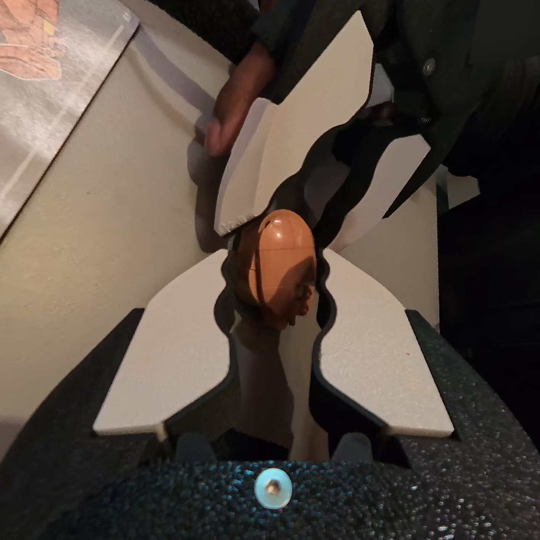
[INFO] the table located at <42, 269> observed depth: 10.6 centimeters
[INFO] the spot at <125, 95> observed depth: 13.8 centimeters
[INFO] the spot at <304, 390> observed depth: 16.6 centimeters
